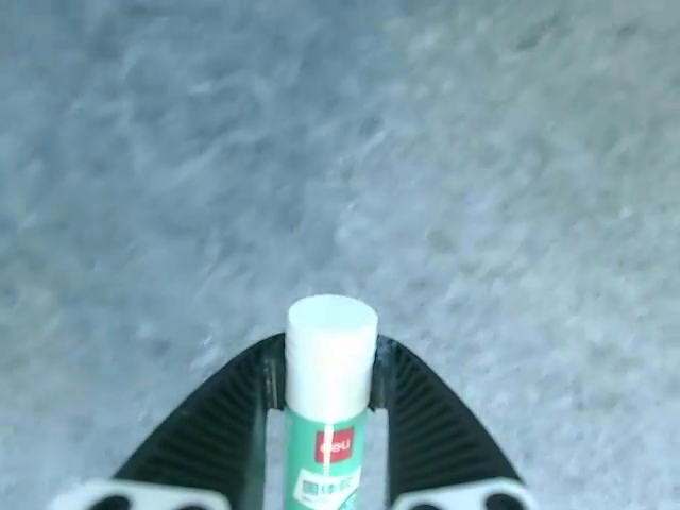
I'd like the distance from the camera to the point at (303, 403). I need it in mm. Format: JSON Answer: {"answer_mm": 114}
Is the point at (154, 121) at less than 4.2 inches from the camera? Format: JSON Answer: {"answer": false}
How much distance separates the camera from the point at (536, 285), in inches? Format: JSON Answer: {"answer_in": 7.4}
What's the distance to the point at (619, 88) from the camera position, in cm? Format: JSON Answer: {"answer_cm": 15.8}
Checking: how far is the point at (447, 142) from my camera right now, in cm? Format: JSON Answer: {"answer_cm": 16.6}
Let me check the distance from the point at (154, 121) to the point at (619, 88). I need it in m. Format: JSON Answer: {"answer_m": 0.156}
